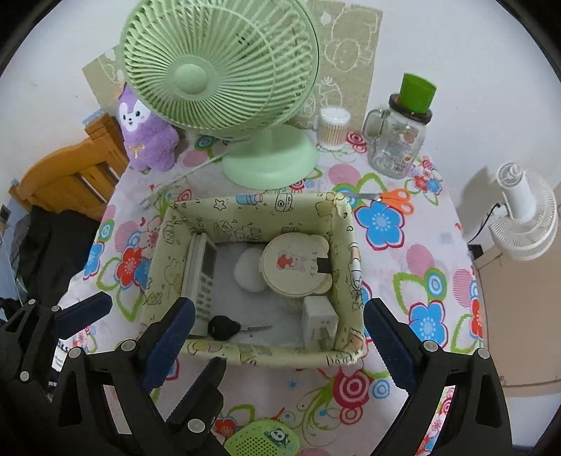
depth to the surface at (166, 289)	20cm
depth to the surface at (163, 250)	20cm
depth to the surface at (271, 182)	34cm
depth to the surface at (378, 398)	19cm
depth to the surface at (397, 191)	33cm
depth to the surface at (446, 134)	37cm
